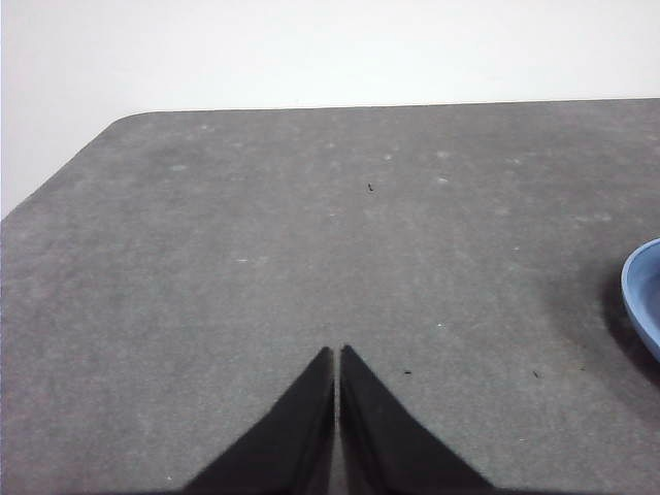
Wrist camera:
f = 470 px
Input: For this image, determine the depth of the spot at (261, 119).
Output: Estimated at 66.5 centimeters.
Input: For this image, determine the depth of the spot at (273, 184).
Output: Estimated at 48.5 centimeters.
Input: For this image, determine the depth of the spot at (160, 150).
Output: Estimated at 57.1 centimeters.
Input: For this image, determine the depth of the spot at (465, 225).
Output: Estimated at 41.1 centimeters.
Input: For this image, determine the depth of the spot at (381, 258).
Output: Estimated at 36.9 centimeters.
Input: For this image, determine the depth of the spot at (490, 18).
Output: Estimated at 64.1 centimeters.
